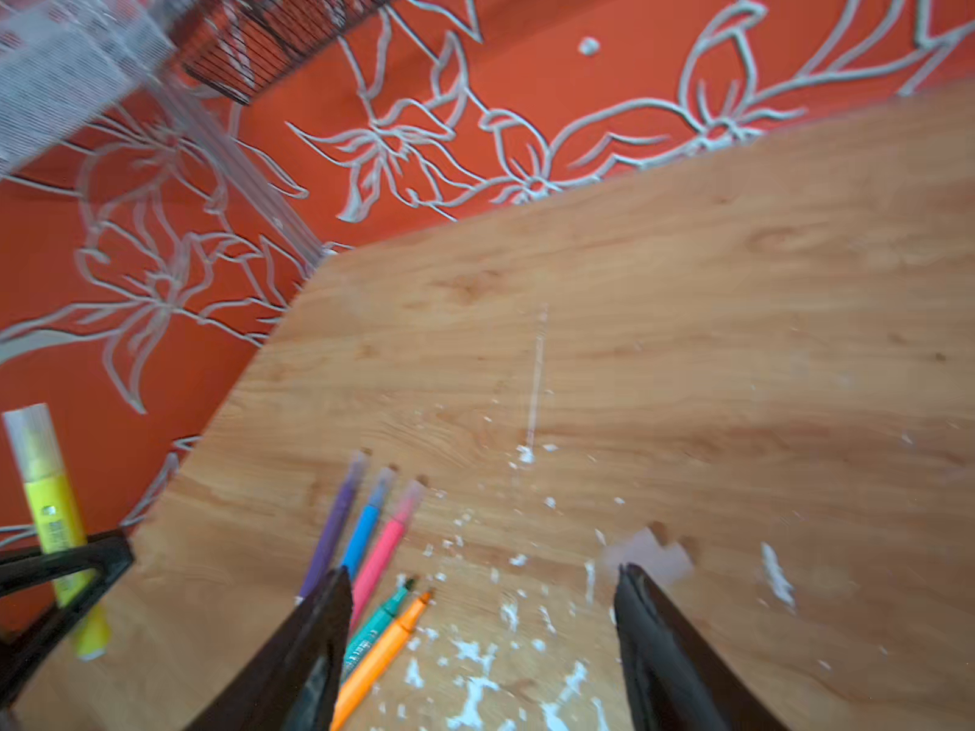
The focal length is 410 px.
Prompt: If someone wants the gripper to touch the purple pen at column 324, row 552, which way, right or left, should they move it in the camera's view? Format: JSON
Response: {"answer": "left"}

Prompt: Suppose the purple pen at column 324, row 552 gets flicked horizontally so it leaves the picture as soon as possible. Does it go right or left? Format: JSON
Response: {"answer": "left"}

